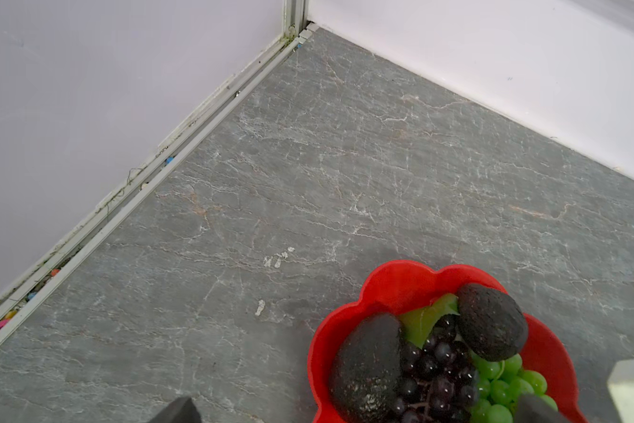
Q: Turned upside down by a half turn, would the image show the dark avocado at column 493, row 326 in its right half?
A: no
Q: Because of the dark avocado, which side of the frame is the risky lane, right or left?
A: right
